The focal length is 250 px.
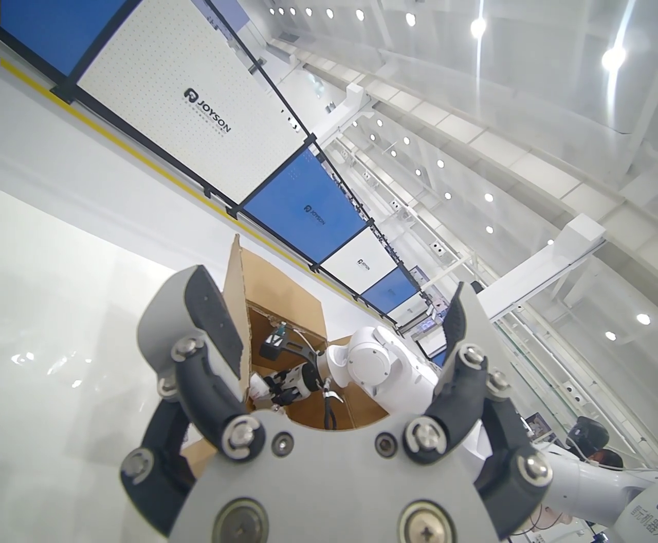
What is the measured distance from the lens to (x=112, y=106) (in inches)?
64.29

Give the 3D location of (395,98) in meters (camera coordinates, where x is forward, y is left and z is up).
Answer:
(5.946, -1.481, 4.305)

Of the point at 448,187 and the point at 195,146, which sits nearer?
the point at 195,146

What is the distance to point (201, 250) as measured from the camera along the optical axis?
1.79 metres

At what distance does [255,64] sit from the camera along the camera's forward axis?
1.83 m

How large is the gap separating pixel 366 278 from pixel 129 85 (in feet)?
12.22

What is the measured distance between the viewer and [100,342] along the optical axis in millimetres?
352

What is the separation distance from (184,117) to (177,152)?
0.29 metres

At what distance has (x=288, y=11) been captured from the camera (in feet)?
18.93

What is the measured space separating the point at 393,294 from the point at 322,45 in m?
6.70

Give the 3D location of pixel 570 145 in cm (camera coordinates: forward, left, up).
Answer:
(405.6, -422.0, 226.9)

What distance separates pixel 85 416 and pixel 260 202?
2588 millimetres

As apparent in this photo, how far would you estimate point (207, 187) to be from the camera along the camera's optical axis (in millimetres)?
2308

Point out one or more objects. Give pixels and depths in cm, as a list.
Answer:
- box (277,288): 54.0 cm

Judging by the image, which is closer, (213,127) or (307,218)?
(213,127)

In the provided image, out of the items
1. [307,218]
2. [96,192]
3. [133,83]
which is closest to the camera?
[96,192]

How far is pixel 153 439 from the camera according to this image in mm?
71

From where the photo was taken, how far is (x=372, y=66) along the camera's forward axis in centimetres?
587.2
